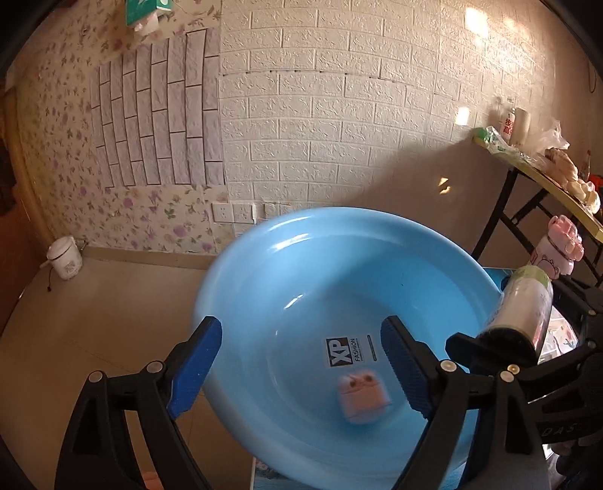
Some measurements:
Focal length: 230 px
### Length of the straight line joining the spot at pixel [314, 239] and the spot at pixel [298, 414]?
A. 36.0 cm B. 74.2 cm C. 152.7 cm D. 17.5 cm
D

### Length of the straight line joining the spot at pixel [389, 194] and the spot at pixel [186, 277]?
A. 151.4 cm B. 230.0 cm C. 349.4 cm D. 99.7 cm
D

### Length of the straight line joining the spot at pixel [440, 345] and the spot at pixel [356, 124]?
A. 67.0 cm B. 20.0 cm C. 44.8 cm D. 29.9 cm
A

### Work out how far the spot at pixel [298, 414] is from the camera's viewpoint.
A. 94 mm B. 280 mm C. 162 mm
C

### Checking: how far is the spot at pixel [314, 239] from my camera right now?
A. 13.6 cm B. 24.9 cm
B

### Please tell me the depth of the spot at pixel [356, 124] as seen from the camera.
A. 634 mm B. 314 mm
A

